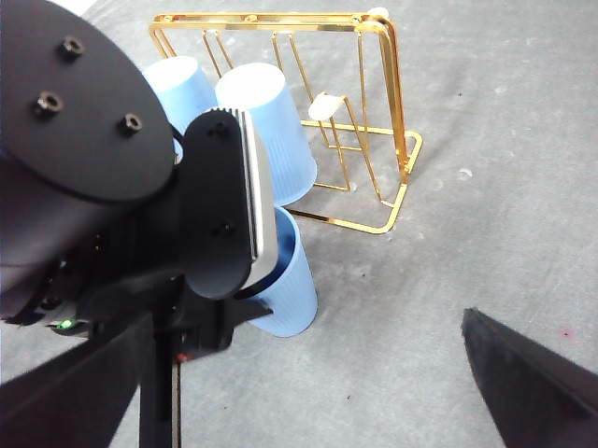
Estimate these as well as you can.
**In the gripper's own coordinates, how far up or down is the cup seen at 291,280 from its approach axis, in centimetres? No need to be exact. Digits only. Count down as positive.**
7

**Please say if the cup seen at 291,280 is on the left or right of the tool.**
left

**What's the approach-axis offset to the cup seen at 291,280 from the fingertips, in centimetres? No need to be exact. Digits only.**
15

